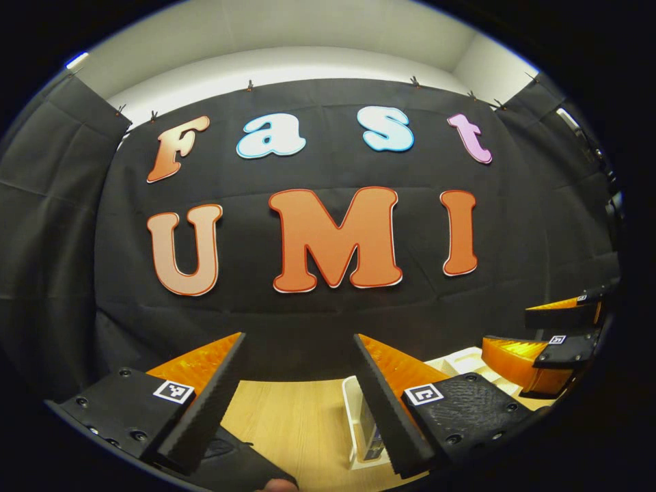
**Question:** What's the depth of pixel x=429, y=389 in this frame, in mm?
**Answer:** 68 millimeters

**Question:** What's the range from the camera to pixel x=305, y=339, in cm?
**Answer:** 64.0 centimeters

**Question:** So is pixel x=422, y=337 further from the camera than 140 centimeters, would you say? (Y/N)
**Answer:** N

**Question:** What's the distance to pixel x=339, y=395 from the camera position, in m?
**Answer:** 0.550 meters

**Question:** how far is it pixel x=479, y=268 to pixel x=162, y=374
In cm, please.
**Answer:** 86.0 centimeters

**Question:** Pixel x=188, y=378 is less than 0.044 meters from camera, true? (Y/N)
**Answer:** N

